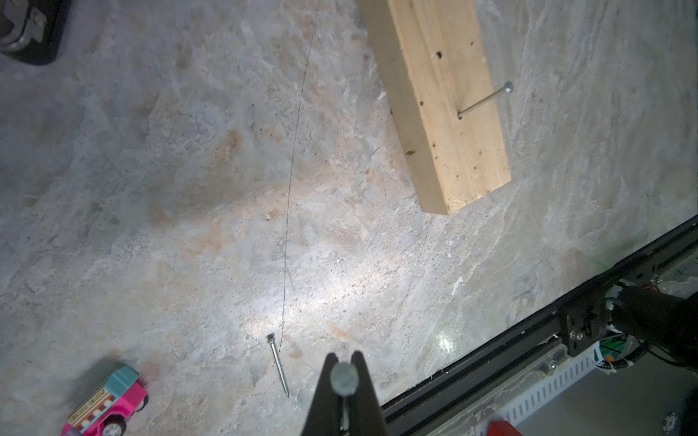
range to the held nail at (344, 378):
7.5 cm
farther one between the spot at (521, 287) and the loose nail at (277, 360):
the spot at (521, 287)
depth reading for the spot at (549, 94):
28.8 cm
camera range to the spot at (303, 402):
23.5 cm
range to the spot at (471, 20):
20.0 cm
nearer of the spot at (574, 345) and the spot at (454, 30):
the spot at (454, 30)
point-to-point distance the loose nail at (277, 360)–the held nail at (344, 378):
17.1 cm
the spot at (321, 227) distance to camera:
22.3 cm
